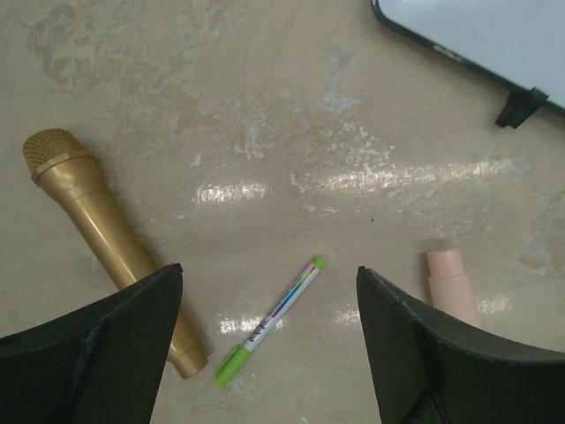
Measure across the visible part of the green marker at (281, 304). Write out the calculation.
Real size ≈ 14.1 cm
Endpoints: (217, 383), (320, 257)
Size in the image = √((320 - 217)² + (383 - 257)²) = 163 px
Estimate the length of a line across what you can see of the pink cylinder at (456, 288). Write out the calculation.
Real size ≈ 3.2 cm
Endpoints: (430, 294), (471, 286)
Size in the image = √((471 - 430)² + (294 - 286)²) = 42 px
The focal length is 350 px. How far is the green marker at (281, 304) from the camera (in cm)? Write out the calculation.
Depth = focal length × real size / size in the image = 350 × 14.1 / 163 = 30.3 cm
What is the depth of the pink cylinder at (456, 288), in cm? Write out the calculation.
Depth = focal length × real size / size in the image = 350 × 3.2 / 42 = 26.7 cm
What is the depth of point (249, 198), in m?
0.30
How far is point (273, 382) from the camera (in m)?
0.30
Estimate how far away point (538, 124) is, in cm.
28.6
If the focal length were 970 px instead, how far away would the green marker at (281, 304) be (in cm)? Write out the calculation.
Depth = focal length × real size / size in the image = 970 × 14.1 / 163 = 83.9 cm
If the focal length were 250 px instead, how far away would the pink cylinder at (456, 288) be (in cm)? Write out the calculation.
Depth = focal length × real size / size in the image = 250 × 3.2 / 42 = 19.0 cm
